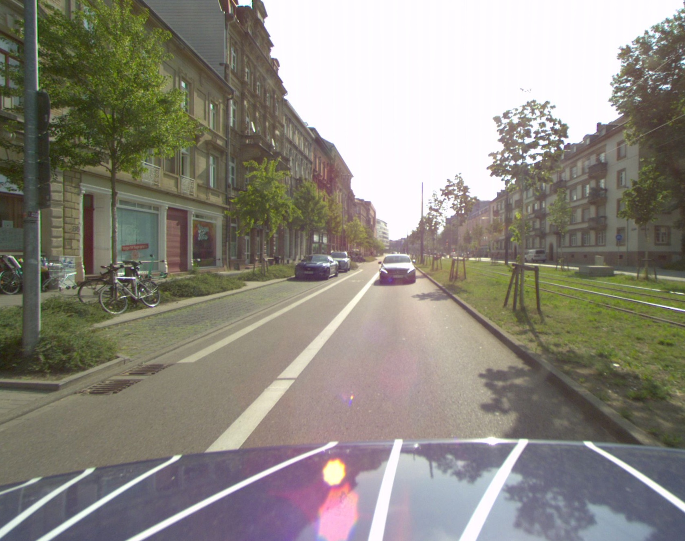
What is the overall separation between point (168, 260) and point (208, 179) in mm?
5891

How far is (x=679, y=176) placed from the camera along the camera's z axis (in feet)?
87.5

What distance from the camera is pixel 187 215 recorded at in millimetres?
21916

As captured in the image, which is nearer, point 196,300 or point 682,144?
point 196,300

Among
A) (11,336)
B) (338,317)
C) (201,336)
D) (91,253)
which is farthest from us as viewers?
(91,253)

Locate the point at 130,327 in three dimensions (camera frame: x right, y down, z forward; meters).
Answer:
(-4.47, 1.22, 8.88)

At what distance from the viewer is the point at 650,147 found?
105 feet

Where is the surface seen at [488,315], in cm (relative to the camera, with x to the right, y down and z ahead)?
(339, 104, 809)

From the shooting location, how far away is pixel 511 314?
8093 millimetres

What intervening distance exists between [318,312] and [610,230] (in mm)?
41850

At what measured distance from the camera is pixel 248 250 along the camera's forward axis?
30.5m

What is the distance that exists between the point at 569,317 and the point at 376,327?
15.2 feet

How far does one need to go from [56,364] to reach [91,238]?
12.6 metres

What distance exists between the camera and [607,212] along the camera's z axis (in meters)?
38.5

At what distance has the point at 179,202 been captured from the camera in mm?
20956

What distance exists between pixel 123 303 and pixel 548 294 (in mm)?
12740

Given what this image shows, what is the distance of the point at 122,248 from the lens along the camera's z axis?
17542mm

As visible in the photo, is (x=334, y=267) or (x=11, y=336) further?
(x=334, y=267)

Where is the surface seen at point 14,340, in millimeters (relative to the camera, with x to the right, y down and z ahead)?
(-4129, 879, 5525)

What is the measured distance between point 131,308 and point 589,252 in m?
49.0

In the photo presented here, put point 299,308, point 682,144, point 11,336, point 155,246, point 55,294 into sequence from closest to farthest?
point 11,336, point 299,308, point 55,294, point 155,246, point 682,144

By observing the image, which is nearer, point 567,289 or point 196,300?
point 196,300

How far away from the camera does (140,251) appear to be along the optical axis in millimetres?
18617
